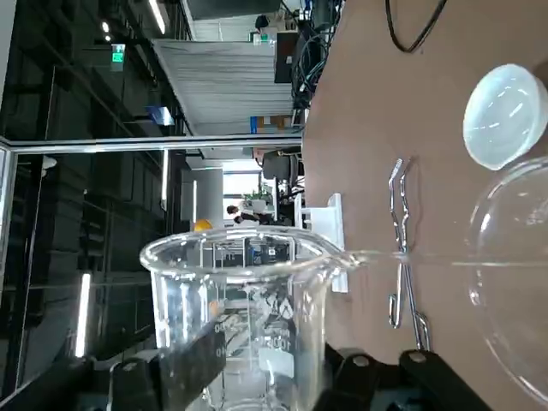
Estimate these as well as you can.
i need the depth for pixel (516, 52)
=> 9.3 in.
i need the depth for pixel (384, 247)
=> 19.5 in.
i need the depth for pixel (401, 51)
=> 16.5 in.
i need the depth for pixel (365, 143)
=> 22.4 in.
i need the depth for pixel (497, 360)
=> 10.4 in.
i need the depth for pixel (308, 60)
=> 36.9 in.
